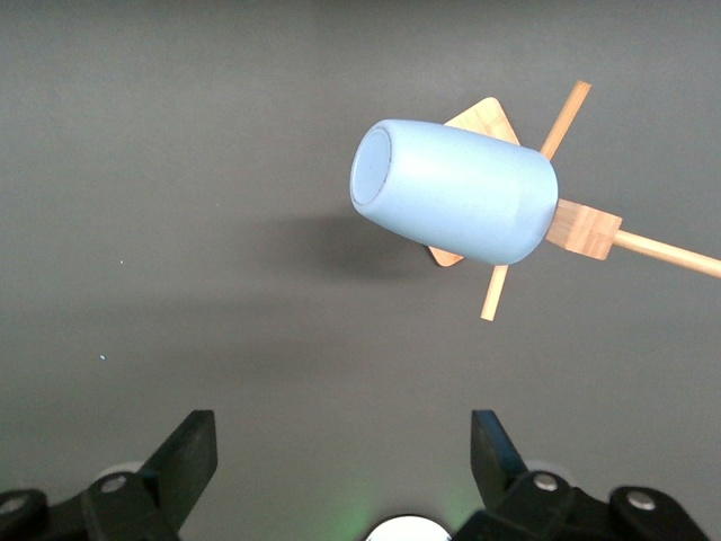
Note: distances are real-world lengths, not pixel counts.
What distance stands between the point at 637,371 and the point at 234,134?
0.635 m

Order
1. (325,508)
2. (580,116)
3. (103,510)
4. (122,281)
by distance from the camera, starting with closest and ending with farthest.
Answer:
(103,510)
(580,116)
(122,281)
(325,508)

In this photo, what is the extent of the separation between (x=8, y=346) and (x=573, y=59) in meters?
0.853

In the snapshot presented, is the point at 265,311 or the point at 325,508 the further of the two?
the point at 325,508

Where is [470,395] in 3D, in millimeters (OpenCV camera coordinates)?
(153, 178, 628)

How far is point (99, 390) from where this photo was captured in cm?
64.0

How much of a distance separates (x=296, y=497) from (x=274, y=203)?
458mm

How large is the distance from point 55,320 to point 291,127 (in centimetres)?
43.3

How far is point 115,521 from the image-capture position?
0.089 m

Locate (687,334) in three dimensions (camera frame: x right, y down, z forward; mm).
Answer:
(448, 86, 597)

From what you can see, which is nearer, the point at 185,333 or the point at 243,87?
the point at 243,87

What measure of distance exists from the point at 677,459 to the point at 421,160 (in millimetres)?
700

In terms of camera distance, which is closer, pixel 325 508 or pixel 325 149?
pixel 325 149

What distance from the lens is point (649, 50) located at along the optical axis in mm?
509

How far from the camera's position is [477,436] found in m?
0.142

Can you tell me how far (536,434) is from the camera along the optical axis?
2.105ft

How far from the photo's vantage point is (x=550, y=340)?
60.4cm

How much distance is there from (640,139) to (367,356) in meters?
0.448

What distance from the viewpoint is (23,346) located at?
2.049ft

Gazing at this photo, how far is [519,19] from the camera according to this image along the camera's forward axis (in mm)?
504

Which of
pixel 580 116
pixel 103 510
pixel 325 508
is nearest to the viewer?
pixel 103 510

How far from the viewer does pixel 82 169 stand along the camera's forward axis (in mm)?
559

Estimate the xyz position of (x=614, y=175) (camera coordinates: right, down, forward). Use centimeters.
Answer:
(31.6, -12.2, 54.6)
